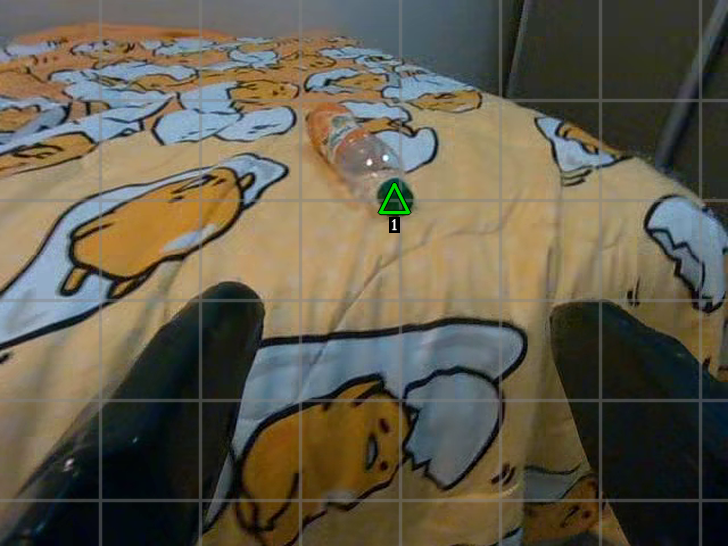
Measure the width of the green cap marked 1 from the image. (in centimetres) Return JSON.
{"estimate_cm": 2.7}

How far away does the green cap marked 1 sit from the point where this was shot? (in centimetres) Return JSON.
{"estimate_cm": 38.7}

